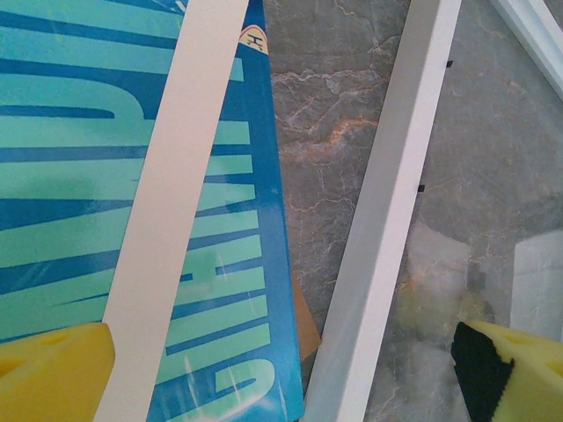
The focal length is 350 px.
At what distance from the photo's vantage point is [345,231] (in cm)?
19.6

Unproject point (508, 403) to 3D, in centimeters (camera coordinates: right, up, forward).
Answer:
(4.8, -4.0, 7.2)

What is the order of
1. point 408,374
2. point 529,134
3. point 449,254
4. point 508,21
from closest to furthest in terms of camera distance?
point 408,374 < point 449,254 < point 508,21 < point 529,134

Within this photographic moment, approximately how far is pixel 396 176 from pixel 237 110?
0.091 meters

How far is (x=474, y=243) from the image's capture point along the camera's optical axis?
272mm

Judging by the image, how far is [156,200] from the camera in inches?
5.42

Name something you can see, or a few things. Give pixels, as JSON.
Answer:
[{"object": "cream window mat", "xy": [171, 202]}]

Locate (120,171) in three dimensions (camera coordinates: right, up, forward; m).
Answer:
(-0.060, 0.015, 0.131)

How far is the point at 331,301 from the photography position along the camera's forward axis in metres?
0.191

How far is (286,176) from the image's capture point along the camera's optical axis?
17.4 centimetres

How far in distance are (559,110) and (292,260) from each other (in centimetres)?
36.7

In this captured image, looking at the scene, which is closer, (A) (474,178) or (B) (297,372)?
(B) (297,372)

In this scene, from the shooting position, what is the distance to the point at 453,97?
0.836 feet

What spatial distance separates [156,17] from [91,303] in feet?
0.374

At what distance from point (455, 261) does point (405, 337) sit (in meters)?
0.073

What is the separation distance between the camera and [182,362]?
14.4 cm

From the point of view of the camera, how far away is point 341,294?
0.189 m

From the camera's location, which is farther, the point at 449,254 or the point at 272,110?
the point at 449,254
